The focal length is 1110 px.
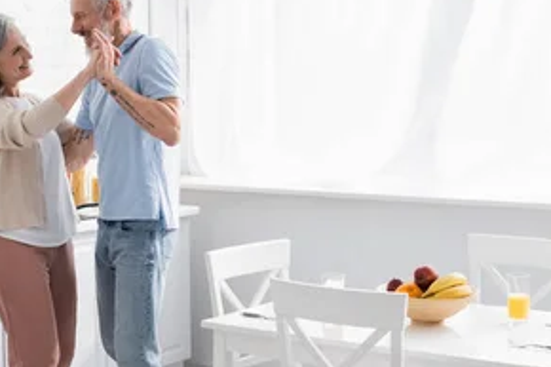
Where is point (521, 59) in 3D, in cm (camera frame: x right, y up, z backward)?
(95, 47, -430)

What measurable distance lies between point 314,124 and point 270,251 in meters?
1.50

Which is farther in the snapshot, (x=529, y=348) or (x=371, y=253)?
(x=371, y=253)

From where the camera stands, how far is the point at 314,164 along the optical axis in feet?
16.2

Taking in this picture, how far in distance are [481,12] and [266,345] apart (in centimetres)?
206

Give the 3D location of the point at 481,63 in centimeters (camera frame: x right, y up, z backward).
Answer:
(81, 47, -441)

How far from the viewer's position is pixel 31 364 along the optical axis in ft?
10.8

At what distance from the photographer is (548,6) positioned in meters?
4.23

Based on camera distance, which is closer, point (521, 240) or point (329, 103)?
point (521, 240)

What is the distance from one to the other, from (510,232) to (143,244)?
1.62 meters

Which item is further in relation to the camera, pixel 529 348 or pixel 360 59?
pixel 360 59

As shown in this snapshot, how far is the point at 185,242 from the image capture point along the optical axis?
16.0 feet

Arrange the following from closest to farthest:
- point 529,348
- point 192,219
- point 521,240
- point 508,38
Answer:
point 529,348 < point 521,240 < point 508,38 < point 192,219

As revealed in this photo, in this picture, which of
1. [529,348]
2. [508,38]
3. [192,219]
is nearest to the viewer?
[529,348]

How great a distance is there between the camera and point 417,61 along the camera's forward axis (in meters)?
4.59

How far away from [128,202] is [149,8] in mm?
2073

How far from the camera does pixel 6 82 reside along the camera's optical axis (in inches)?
129

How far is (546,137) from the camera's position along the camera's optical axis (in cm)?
428

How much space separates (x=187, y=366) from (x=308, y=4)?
1.74 m

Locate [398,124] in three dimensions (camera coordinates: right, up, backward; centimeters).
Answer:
(51, 25, -468)

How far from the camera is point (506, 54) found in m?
4.33

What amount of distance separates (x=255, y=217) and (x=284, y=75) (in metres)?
0.65

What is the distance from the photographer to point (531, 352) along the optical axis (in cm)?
261
